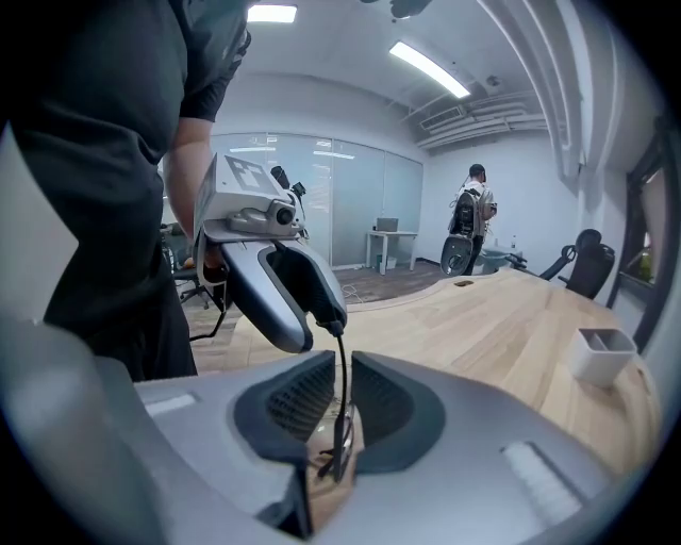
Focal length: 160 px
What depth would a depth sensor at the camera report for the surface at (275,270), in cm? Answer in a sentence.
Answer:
The depth of the surface at (275,270) is 16 centimetres.
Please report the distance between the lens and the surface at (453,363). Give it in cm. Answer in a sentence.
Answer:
In this image, the depth of the surface at (453,363) is roughly 20 centimetres.
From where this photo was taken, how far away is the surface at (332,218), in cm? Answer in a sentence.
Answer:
The estimated depth of the surface at (332,218) from the camera is 281 centimetres.
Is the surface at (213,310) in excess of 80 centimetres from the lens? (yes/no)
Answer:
yes
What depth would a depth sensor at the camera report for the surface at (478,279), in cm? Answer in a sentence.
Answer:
The picture puts the surface at (478,279) at a depth of 55 centimetres.
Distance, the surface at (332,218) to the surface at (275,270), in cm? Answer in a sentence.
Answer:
distance from the surface at (332,218) to the surface at (275,270) is roughly 283 centimetres
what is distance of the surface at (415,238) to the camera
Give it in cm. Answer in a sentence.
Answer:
The surface at (415,238) sits 310 centimetres from the camera.
